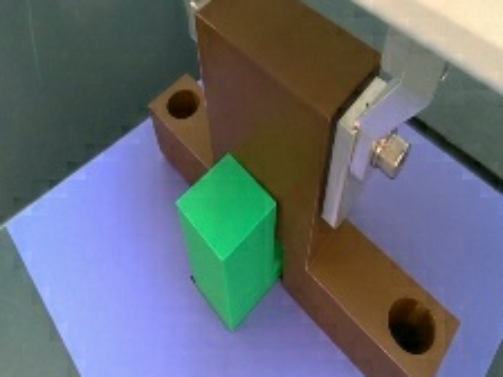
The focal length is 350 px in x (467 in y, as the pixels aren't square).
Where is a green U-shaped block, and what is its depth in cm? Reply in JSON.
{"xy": [227, 221], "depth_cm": 14.2}
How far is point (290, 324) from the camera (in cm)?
17.8
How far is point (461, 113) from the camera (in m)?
0.300
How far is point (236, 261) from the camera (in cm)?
14.3
